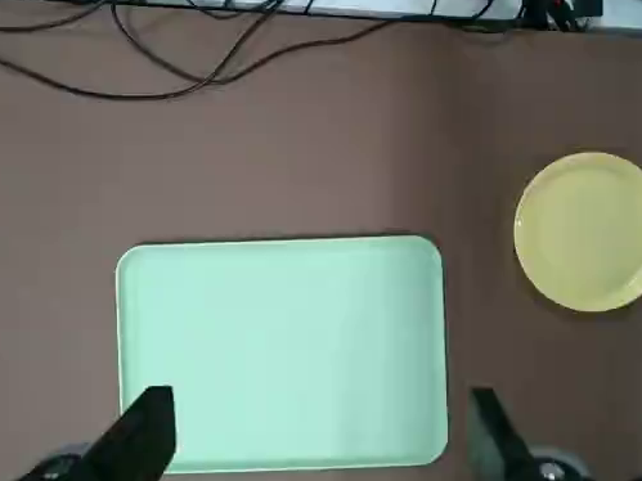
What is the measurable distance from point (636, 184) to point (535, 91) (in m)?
0.161

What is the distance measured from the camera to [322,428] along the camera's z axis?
59.4 centimetres

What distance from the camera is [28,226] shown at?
61.4cm

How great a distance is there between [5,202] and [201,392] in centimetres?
32.7

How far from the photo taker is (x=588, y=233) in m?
0.575

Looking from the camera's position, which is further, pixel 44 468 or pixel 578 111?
pixel 578 111

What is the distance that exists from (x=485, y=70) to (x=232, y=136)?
1.032 feet

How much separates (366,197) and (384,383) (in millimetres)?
222

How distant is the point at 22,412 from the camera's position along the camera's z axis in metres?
0.614

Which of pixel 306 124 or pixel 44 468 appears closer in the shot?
pixel 44 468

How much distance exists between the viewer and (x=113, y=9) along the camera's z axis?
0.608m

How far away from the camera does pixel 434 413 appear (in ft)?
1.926

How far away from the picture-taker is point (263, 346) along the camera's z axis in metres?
0.598

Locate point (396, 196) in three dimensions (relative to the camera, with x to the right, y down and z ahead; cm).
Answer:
(9.1, -5.3, 59.1)

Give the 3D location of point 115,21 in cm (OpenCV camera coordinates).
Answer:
(-24.7, -26.4, 60.8)

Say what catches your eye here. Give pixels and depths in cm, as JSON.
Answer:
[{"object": "green tray", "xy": [283, 353], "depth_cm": 59.7}]

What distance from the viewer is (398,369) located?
59.0 centimetres
